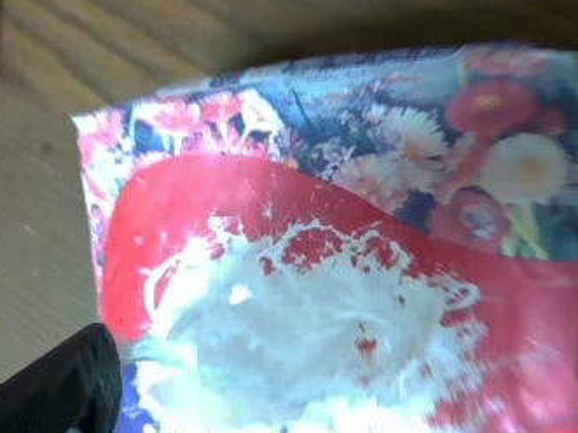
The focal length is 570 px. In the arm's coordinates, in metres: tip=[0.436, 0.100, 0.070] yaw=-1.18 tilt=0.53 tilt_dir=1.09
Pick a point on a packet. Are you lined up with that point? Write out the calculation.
Packet: at (341, 245)
Going straight down, the gripper lands at: (357, 338)
Gap right in the image ≈ -0.004 m
Gap up in the image ≈ 0.018 m
Image right, in the arm's axes = (cos(yaw), sin(yaw)) = (cos(-1.18), sin(-1.18)) = (0.381, -0.925)
Image up, in the arm's axes = (-sin(yaw), cos(yaw)) = (0.925, 0.381)
Move = gap right · image right + gap up · image up = -0.004 · (0.381, -0.925) + 0.018 · (0.925, 0.381) = (0.015, 0.011) m
Goal = tip + move = (0.436, 0.100) + (0.015, 0.011) = (0.451, 0.111) m
Distance to move = √(0.015² + 0.011²) = 0.019 m
Lined up (within 0.02 m)? 0.019 < 0.02, so yes
